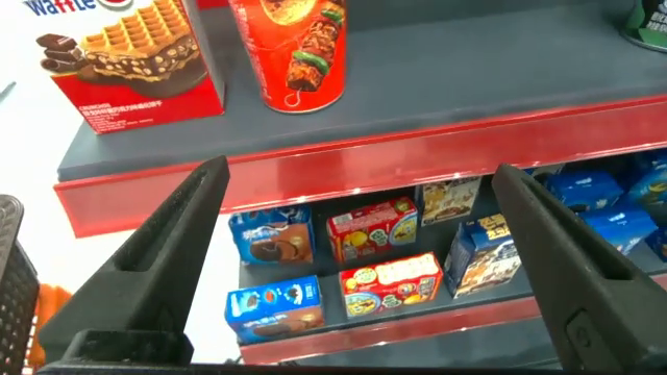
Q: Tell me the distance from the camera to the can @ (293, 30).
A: The camera is 8.2 inches from the can @ (293, 30).
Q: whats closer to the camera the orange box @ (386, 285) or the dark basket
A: The dark basket, it seems.
